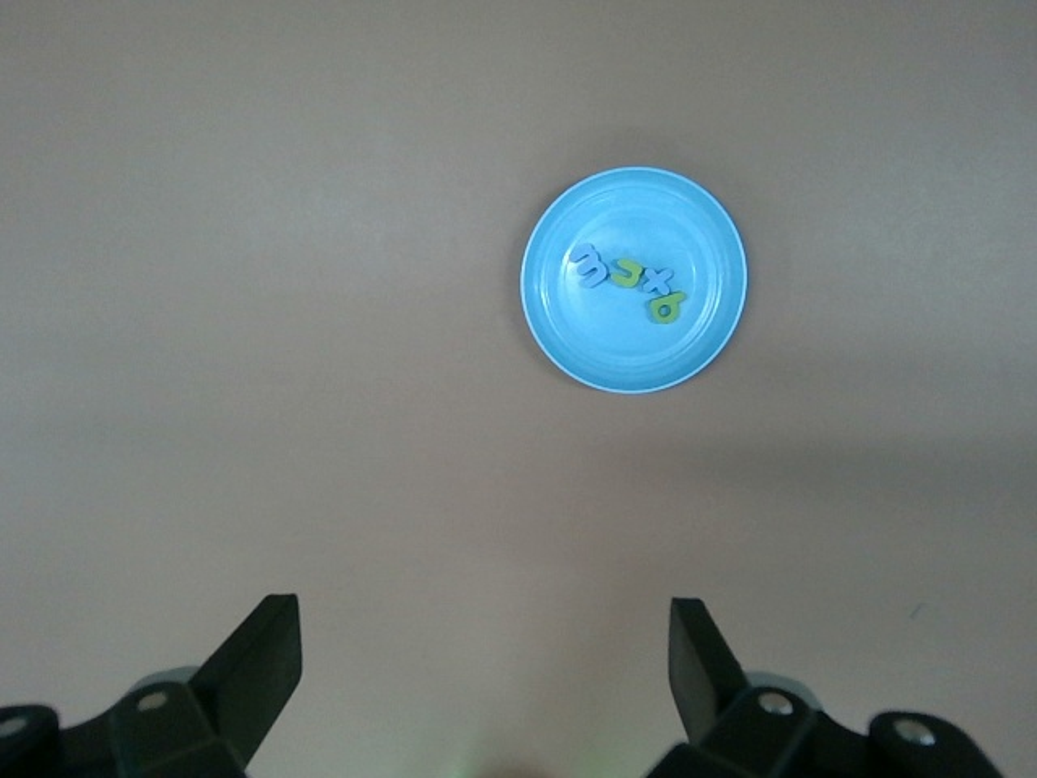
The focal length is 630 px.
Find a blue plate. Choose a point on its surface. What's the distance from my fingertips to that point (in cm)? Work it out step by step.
Where the fingertips would meet: at (484, 633), depth ≈ 16.4 cm
Blue plate: at (635, 258), depth ≈ 57.4 cm
Forward = object depth − fingertip depth = 57.4 − 16.4 = 41.0 cm
Right of the fingertips ≈ 11.3 cm
Down from the fingertips ≈ -18.8 cm
Total distance = √(forward² + right² + down²) = √(41.0² + 11.3² + (-18.8)²) = 46.5 cm
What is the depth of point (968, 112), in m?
0.53
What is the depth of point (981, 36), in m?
0.52
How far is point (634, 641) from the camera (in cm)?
64.9
